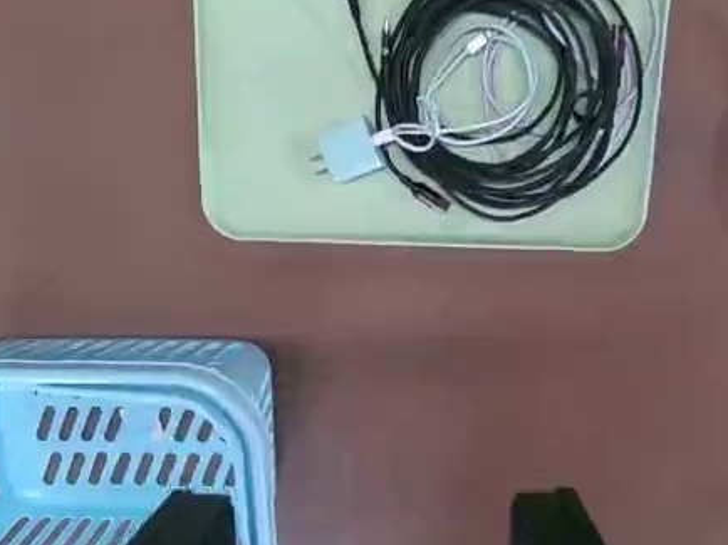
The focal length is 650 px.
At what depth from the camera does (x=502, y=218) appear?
0.55 meters

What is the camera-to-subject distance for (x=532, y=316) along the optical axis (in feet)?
1.86

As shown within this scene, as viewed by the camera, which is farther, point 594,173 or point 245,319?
point 245,319

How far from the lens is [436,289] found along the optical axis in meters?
0.57

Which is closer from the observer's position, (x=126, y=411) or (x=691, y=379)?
(x=691, y=379)

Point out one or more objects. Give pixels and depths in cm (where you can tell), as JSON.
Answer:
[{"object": "green tray", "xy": [264, 72], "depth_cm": 54.6}, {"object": "coiled black cable", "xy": [522, 72]}, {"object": "charger", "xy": [349, 151], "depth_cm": 55.2}]

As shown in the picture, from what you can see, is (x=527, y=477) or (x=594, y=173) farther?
(x=527, y=477)

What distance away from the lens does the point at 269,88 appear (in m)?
0.55

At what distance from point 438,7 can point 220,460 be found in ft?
1.46

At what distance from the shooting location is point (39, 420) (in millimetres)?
624

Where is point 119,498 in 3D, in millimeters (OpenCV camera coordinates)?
(-234, 219, 634)

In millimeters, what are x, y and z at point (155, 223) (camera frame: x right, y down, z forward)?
(-179, -42, 579)

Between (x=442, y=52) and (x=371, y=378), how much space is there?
287mm

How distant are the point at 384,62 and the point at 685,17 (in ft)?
0.81

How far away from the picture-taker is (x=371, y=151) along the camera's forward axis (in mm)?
549

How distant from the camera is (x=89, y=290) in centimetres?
59.5

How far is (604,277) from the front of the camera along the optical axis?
556 millimetres

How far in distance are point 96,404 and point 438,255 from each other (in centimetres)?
34.6
